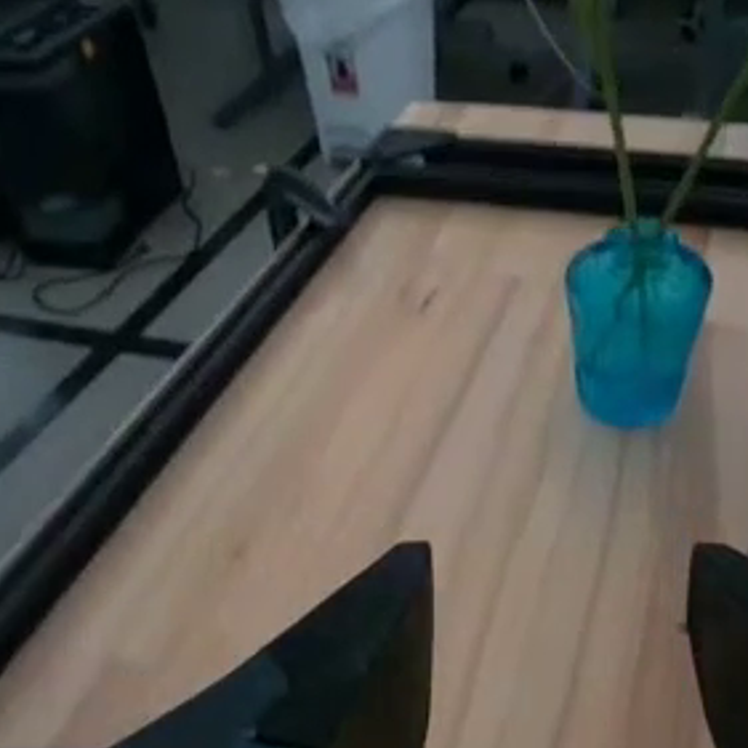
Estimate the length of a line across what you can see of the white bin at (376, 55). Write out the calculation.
Real size ≈ 37.1 cm
Edge pixels: (299, 55), (432, 55)
Apparent size = 432 − 299 = 133 px
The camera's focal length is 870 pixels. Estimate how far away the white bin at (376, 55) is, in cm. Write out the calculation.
Depth = focal length × real size ÷ apparent size = 870 × 37.1 ÷ 133 = 242.7 cm
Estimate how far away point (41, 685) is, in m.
0.344
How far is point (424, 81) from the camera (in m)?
2.483
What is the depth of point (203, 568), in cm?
38.8
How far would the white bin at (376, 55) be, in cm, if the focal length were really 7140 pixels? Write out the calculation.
Depth = focal length × real size ÷ apparent size = 7140 × 37.1 ÷ 133 = 1991.7 cm
